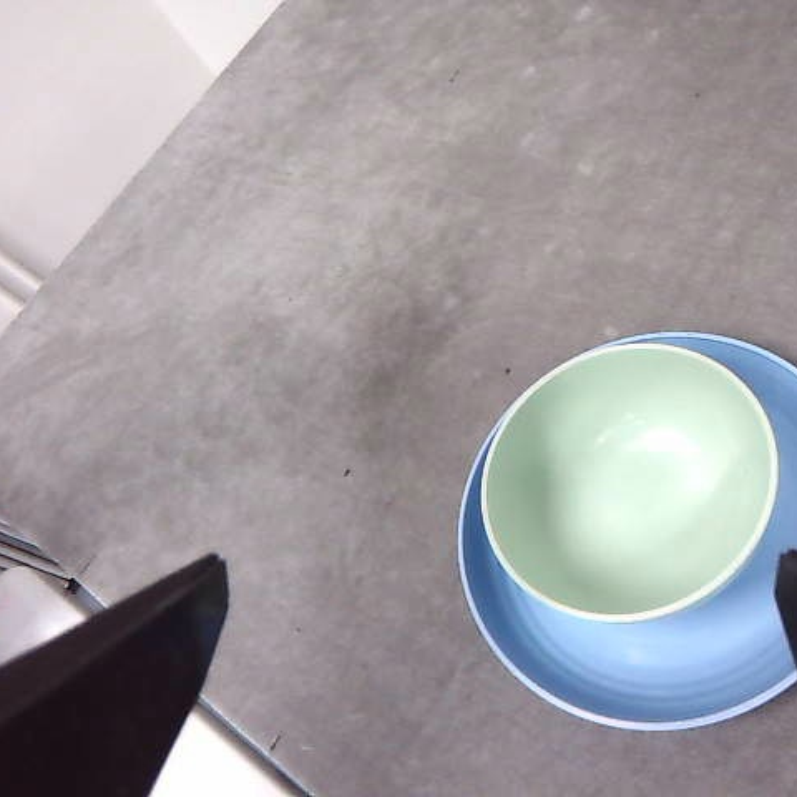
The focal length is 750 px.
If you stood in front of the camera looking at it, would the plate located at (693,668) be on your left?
yes

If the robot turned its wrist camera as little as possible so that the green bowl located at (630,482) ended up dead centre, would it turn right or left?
right

